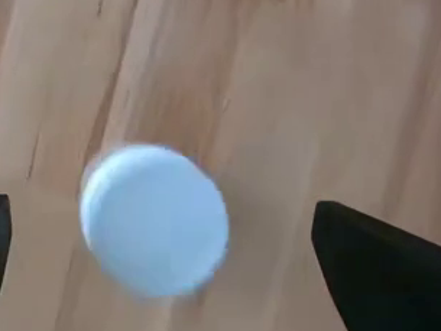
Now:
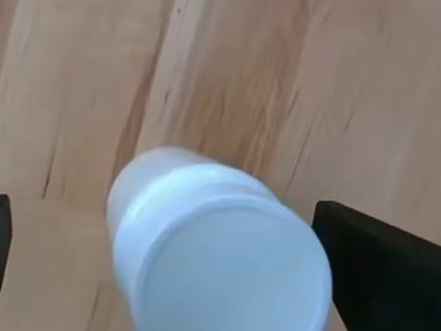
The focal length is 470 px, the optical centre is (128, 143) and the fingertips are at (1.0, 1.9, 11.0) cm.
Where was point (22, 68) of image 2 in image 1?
[12, 78]
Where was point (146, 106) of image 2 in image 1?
[110, 109]
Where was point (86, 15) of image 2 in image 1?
[63, 36]
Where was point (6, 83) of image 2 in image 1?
out of view
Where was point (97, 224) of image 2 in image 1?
[71, 203]
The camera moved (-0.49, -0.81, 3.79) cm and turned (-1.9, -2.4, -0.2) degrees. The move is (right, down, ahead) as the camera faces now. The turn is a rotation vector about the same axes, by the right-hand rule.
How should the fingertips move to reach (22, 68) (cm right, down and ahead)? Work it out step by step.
Match in image 1: (12, 78)
Lens distortion: small
Corrected for the turn = (12, 78) rotated by (1.9, 2.4, 0.2) degrees = (32, 62)
Parallax in x = 32 - 22 = 10 px
Pixels from centre = 32 - 128 = -96 px
Depth = (focal length * move right - pixels from centre * move ahead) / parallax = (470 * (-0.49) - (-96) * 3.79) / 10 = (-230.3 - (-363.84)) / 10 = 133.54 / 10 = 13.4 cm
Right of the camera = (x - centre x) * depth / focal length = (22 - 128) * 13.4 / 470 = -3.0 cm
Down from the camera = (y - centre y) * depth / focal length = (68 - 143) * 13.4 / 470 = -2.1 cm
Offset = (right, down, depth) - fingertips = (-3.0, -2.1, 13.4) - (1.0, 1.9, 11.0) = (-4.0, -4.0, 2.4) cm
Would the fingertips close on that exact spot? no
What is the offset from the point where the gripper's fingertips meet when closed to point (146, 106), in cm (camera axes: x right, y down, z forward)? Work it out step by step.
Match in image 1: (110, 109)
Lens distortion: small
Corrected for the turn = (110, 109) rotated by (1.9, 2.4, 0.2) degrees = (130, 93)
Parallax in x = 130 - 146 = -16 px
Pixels from centre = 130 - 128 = 2 px
Depth = (focal length * move right - pixels from centre * move ahead) / parallax = (470 * (-0.49) - 2 * 3.79) / (-16) = (-230.3 - 7.58) / (-16) = -237.88 / (-16) = 14.9 cm
Right of the camera = (x - centre x) * depth / focal length = (146 - 128) * 14.9 / 470 = 0.6 cm
Down from the camera = (y - centre y) * depth / focal length = (106 - 143) * 14.9 / 470 = -1.2 cm
Offset = (right, down, depth) - fingertips = (0.6, -1.2, 14.9) - (1.0, 1.9, 11.0) = (-0.4, -3.1, 3.9) cm
Would the fingertips close on that exact spot? no
